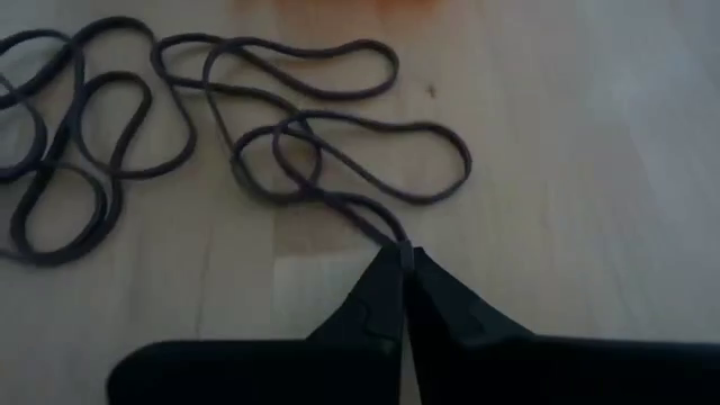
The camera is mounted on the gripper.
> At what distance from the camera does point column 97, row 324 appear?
around 9.8cm
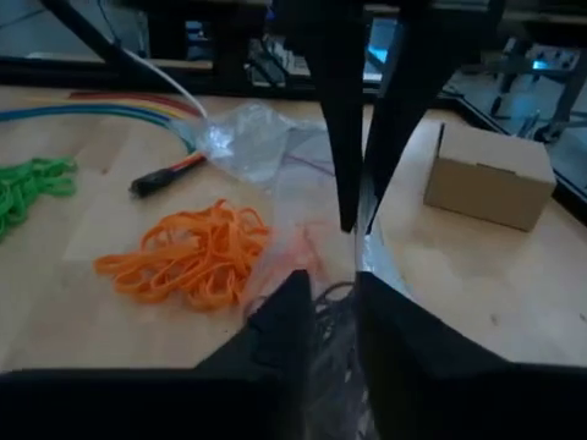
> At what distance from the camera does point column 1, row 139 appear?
around 42.5cm
